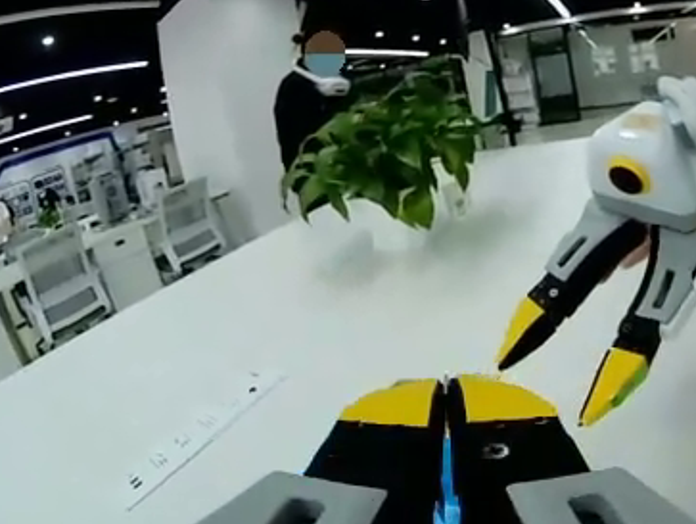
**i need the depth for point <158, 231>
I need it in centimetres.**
The depth is 267.3 cm.

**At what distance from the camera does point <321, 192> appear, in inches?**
The camera is 28.0 in from point <321, 192>.

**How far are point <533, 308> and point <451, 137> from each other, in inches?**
Best guess: 20.3 in.

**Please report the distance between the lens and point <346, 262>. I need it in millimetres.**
The camera is 845 mm from point <346, 262>.

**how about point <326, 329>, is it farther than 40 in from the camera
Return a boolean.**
False

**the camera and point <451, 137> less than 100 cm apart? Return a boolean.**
True

